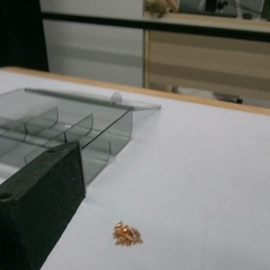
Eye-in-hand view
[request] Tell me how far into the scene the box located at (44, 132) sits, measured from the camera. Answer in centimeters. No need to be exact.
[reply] ~35 cm
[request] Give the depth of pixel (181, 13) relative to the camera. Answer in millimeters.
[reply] ~1340 mm
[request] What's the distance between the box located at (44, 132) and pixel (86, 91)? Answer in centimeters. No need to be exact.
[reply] ~19 cm
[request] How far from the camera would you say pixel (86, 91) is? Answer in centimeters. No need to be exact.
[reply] ~51 cm
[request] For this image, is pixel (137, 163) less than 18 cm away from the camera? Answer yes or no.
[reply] no
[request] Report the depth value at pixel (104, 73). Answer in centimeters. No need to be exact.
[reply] ~160 cm
